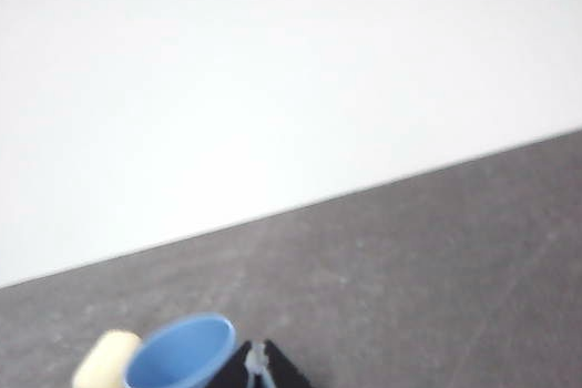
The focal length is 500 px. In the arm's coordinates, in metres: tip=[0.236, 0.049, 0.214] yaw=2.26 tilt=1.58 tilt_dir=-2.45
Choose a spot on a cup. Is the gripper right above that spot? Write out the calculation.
Cup: at (179, 364)
Going straight down, the gripper lands: below the image
Offset right in the image ≈ -0.099 m
Offset up in the image ≈ 0.210 m
Image right, in the arm's axes = (cos(yaw), sin(yaw)) = (cos(2.26), sin(2.26)) = (-0.636, 0.772)
Image up, in the arm's axes = (-sin(yaw), cos(yaw)) = (-0.772, -0.636)
Move = offset right * image right + offset up * image up = -0.099 * (-0.636, 0.772) + 0.210 * (-0.772, -0.636) = (-0.099, -0.210) m
New position = tip + move = (0.236, 0.049) + (-0.099, -0.210) = (0.137, -0.161) m
Length of the move = sqrt((-0.099)^2 + (-0.210)^2) = 0.232 m
Lined up (within 0.02 m)? 0.232 >= 0.02, so no
